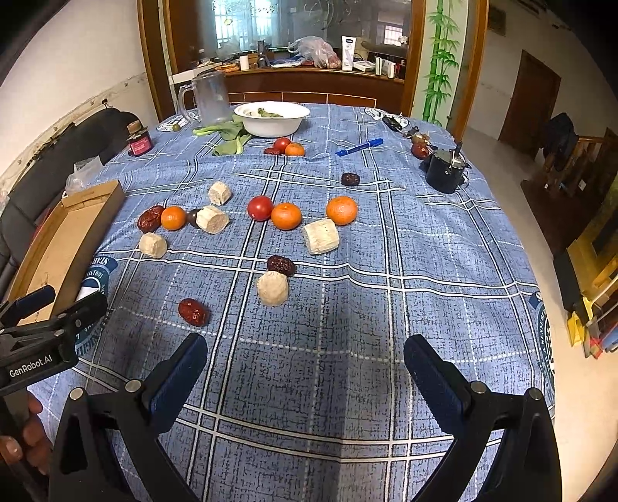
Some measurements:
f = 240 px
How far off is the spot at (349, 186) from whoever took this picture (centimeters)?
The camera is 32.1 cm from the spot at (349, 186).

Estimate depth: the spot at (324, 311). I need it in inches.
Depth: 8.1 in.

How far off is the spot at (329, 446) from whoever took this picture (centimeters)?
13.6 cm or so.

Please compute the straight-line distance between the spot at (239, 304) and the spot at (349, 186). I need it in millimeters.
Looks like 223 mm.

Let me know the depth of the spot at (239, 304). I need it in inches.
Estimated at 8.3 in.

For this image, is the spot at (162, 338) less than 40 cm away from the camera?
yes

